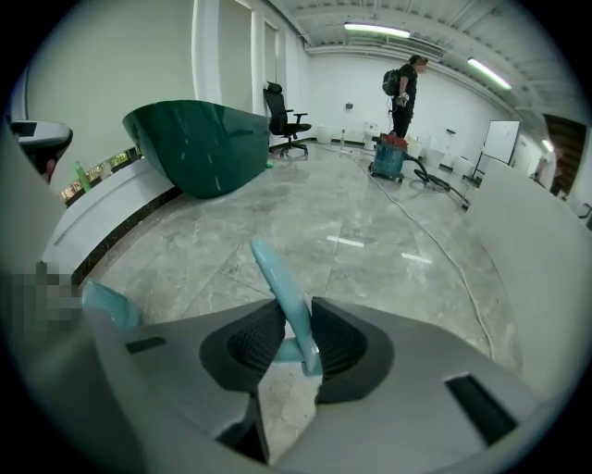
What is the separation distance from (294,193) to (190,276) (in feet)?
2.620

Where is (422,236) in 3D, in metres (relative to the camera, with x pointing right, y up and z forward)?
(0.710, -0.016, 0.644)

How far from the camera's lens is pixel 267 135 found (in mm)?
1200

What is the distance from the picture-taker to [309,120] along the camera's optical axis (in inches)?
131.63

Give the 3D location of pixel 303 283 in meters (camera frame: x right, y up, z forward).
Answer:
(0.020, -0.175, 0.473)

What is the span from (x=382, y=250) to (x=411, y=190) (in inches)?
41.76

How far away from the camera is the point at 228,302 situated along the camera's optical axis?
1.359 ft

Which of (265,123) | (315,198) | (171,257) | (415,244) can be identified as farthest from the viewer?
(265,123)

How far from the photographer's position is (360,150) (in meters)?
2.743

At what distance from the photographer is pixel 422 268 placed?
19.36 inches

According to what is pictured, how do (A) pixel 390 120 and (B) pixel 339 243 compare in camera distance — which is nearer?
(B) pixel 339 243

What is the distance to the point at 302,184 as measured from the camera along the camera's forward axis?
1.106 m

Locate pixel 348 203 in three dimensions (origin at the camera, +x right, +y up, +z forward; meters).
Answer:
(0.332, 0.203, 0.885)

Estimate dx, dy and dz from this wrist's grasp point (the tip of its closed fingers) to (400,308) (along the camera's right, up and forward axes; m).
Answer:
(0.361, -0.205, 0.276)

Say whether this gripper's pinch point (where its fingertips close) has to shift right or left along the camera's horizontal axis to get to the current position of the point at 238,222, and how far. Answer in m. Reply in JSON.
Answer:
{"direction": "left", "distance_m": 0.323}

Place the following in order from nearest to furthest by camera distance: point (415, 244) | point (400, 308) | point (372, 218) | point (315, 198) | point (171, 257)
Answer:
point (400, 308) < point (171, 257) < point (415, 244) < point (372, 218) < point (315, 198)

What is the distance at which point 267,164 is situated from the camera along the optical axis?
1.463 m

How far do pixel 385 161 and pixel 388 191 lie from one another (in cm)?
35.9

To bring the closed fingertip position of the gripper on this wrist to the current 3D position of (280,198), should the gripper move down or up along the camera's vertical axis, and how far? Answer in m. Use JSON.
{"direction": "up", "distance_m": 0.292}

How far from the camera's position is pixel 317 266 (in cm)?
52.9

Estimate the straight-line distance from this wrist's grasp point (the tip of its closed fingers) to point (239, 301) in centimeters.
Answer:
40.5

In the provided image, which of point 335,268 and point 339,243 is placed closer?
point 335,268

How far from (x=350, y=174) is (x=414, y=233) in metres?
0.930

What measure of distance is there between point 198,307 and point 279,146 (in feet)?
9.159

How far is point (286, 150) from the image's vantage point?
2108 mm

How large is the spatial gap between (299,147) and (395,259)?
2175mm

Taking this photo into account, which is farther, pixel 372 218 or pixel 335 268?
pixel 372 218
